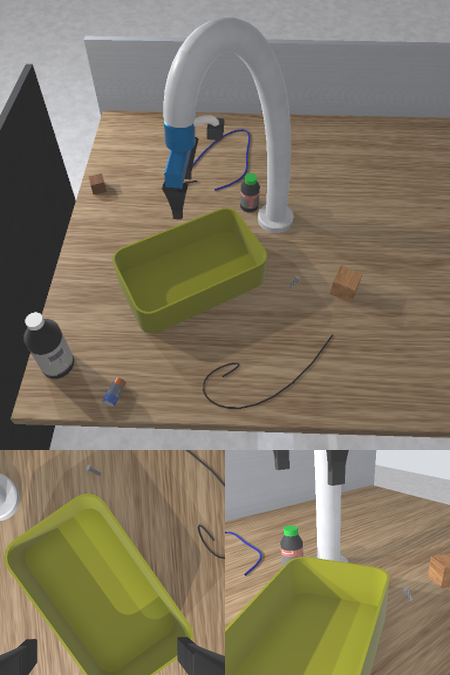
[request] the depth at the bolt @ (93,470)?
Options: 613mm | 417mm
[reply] 417mm
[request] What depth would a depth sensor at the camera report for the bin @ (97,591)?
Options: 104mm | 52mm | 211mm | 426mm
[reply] 426mm
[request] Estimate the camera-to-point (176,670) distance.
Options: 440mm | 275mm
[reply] 440mm
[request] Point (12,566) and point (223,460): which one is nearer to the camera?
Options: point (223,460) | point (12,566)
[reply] point (12,566)
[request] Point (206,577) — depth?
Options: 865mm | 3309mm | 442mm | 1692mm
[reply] 442mm
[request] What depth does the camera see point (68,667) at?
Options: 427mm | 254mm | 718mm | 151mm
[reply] 427mm
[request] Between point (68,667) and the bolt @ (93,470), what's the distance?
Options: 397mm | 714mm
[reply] 397mm
